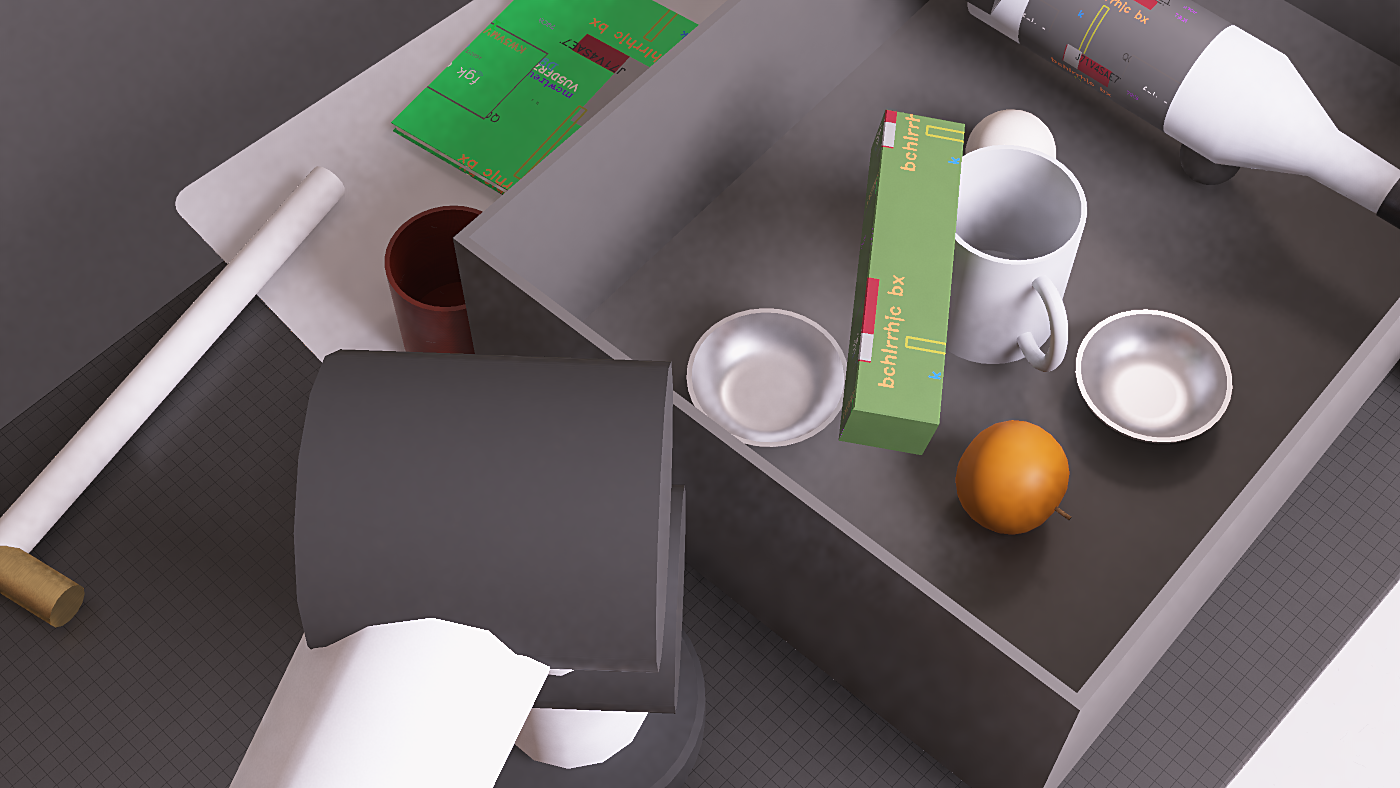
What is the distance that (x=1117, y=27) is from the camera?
3.727 feet

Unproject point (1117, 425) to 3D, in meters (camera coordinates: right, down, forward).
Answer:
(0.243, 0.018, 1.086)

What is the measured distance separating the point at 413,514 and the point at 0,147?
0.90m

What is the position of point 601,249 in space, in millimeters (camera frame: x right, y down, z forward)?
(-59, -86, 1114)

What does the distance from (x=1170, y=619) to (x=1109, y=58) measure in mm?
377

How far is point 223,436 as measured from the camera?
1.11 meters

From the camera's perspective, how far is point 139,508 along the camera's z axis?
1.09 meters

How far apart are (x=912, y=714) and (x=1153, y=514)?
204 mm

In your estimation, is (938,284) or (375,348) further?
(375,348)

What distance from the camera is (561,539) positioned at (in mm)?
594

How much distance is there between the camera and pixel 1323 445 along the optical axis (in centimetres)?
106.8

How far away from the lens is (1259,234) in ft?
3.90

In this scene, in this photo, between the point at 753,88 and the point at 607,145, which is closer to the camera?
the point at 607,145

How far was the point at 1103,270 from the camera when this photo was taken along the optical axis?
3.848 feet

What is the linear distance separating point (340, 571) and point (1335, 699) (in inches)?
65.67

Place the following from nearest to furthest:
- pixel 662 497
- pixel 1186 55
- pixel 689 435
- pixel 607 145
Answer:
pixel 662 497 < pixel 689 435 < pixel 607 145 < pixel 1186 55

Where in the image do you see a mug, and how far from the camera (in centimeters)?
[1013,224], 114.8 centimeters

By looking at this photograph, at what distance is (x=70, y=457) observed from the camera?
42.39 inches
